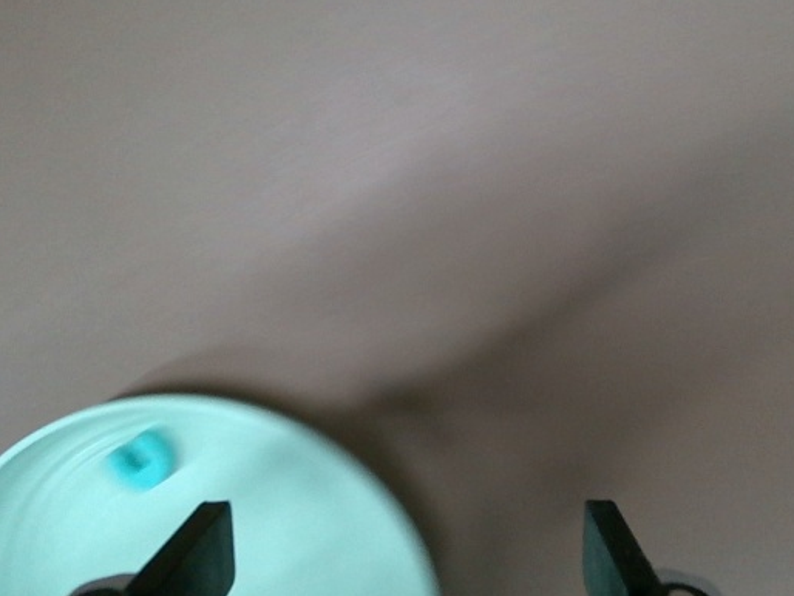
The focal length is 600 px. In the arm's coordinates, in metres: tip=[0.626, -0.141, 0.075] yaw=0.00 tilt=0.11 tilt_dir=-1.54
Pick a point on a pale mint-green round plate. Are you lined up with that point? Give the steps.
Pale mint-green round plate: at (335, 570)
Going straight down, the gripper lands at: (422, 400)
Error right in the image ≈ -0.037 m
Error up in the image ≈ -0.071 m
Image right, in the arm's axes = (cos(yaw), sin(yaw)) = (cos(0.00), sin(0.00)) = (1.000, 0.000)
Image up, in the arm's axes = (-sin(yaw), cos(yaw)) = (0.000, 1.000)
Move = error right * image right + error up * image up = -0.037 * (1.000, 0.000) + (-0.071) * (0.000, 1.000) = (-0.037, -0.071) m
Goal = tip + move = (0.626, -0.141) + (-0.037, -0.071) = (0.589, -0.212) m
Distance to move = sqrt((-0.037)^2 + (-0.071)^2) = 0.080 m
Lined up (within 0.02 m)? 0.080 >= 0.02, so no
